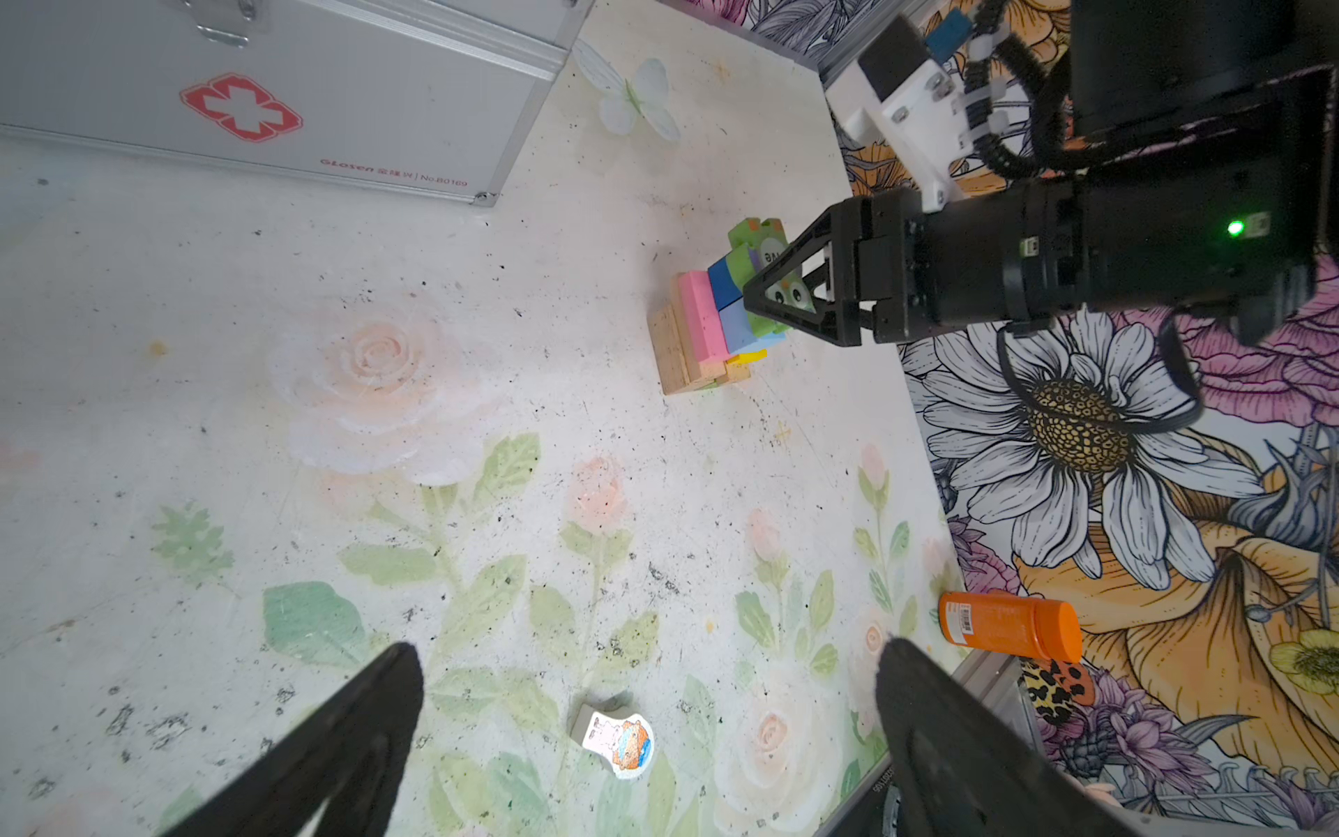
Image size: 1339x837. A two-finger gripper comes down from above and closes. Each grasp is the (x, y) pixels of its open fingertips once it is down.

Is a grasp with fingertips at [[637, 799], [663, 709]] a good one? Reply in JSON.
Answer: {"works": false, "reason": "slips"}

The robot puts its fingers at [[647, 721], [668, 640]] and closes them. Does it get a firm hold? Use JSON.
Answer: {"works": false, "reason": "finger_hits_object"}

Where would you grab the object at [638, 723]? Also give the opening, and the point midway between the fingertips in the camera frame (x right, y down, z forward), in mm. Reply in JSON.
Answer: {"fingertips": [[585, 782], [633, 688]], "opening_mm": 52, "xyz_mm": [-26, 188, 287]}

